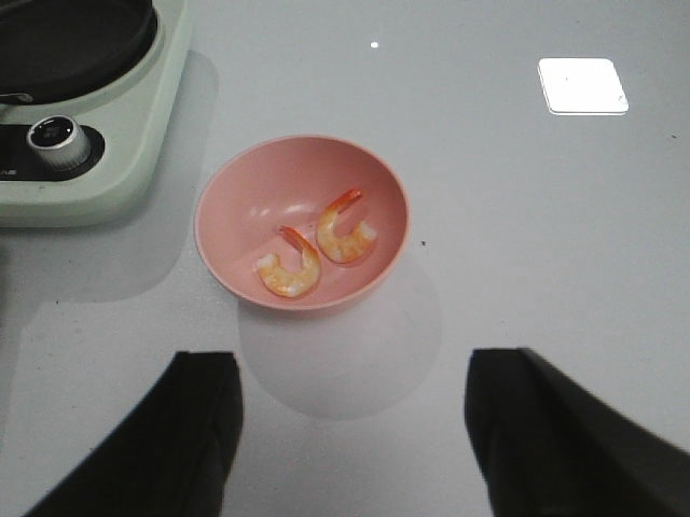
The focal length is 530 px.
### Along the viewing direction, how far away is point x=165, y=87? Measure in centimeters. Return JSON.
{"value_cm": 40.6}

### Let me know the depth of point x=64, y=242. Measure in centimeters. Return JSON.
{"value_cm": 39.3}

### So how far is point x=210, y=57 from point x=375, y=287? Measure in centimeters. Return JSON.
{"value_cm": 31.6}

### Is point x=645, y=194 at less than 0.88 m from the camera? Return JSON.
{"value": true}

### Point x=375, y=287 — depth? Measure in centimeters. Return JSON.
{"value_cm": 30.9}

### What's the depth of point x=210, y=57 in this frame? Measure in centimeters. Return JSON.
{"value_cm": 50.6}

